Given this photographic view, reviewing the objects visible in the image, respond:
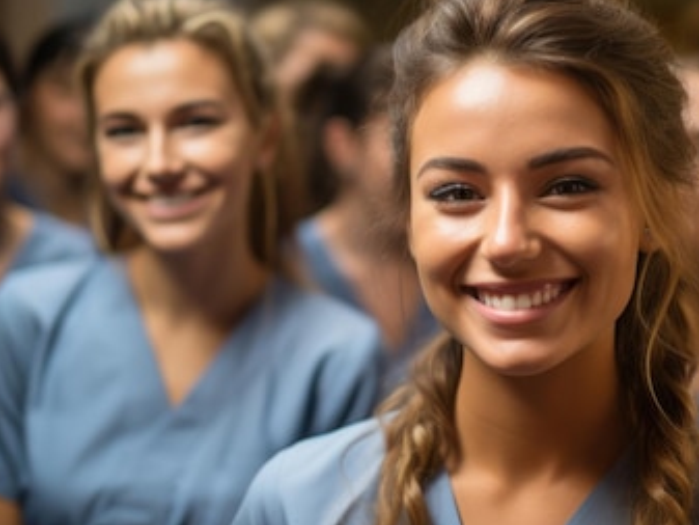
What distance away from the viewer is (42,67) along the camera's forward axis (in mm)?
2563

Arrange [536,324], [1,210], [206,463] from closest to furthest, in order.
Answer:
[536,324]
[206,463]
[1,210]

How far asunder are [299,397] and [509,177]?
0.60 metres

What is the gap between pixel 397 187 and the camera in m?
1.17

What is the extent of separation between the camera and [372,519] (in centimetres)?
113

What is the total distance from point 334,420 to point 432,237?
53cm

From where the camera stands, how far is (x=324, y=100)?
2.62 meters

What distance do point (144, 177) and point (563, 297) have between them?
2.24 ft

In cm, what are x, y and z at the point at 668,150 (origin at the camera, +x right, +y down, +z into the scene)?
(27, -9, 107)

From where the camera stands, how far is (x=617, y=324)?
1.15 m

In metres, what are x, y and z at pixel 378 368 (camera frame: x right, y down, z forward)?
(0.04, 0.13, 1.57)

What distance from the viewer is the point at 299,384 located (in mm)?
1516

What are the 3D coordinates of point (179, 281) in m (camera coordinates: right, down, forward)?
(-0.21, 0.02, 1.61)

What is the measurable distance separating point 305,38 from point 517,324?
2.17 m

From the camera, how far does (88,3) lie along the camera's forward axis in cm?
336

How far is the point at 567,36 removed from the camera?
3.29 feet

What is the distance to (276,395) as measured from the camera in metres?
1.52

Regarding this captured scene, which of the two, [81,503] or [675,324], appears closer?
[675,324]

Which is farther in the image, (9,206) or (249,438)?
(9,206)

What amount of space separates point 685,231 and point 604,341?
126mm

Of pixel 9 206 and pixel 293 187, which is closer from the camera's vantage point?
pixel 293 187

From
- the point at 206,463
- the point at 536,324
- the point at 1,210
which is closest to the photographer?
the point at 536,324

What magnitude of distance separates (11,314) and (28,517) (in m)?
0.25
